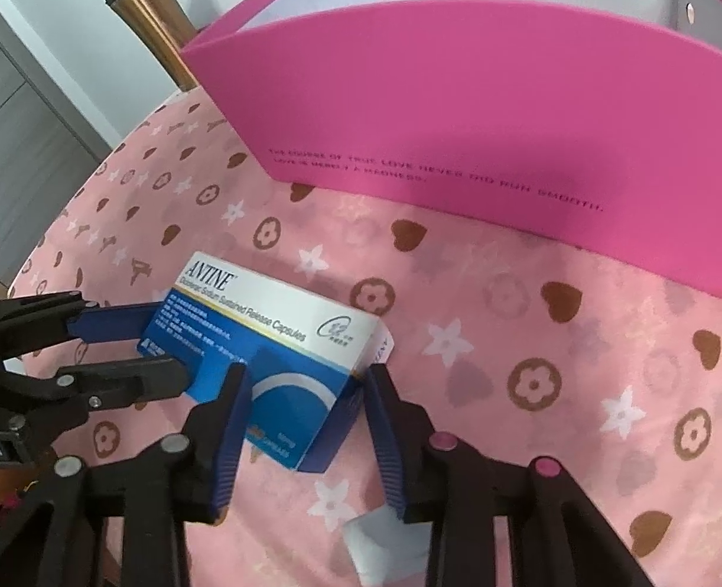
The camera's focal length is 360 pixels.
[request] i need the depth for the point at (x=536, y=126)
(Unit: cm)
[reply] 10 centimeters
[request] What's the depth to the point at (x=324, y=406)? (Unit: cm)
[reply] 11 centimeters
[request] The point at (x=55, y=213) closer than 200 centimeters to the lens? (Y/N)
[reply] Y
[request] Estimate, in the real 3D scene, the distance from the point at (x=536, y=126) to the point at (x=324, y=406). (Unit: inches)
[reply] 5 inches
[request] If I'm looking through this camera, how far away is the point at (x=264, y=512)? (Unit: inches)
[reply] 5 inches
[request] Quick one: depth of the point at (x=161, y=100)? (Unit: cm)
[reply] 79 centimeters
